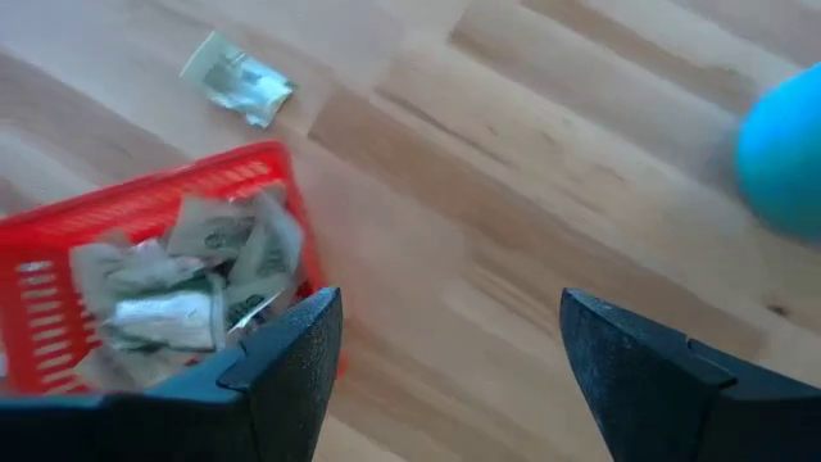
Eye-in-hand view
When the red basket near 46,322 is moved to the small pale green-and-white wrinkly packet, does it go right or left in the photo? Right.
If the robot picked up the red basket near 46,322 and carried it over to the small pale green-and-white wrinkly packet, would it move up or down in the image? Up.
